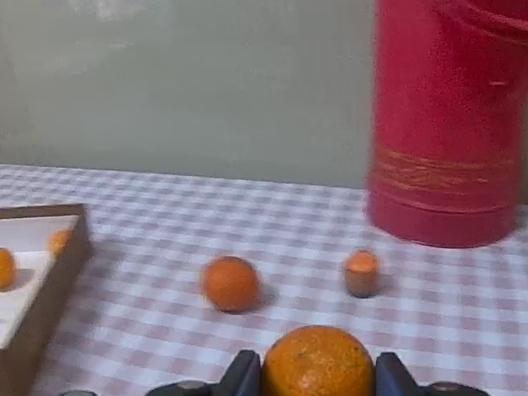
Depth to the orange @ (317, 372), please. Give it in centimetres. 13.0 centimetres or so.
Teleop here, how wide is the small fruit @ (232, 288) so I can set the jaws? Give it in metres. 0.041 metres
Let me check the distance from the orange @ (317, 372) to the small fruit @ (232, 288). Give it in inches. Around 9.2 inches, point to point.
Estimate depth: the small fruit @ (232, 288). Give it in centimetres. It's about 35.6 centimetres away.
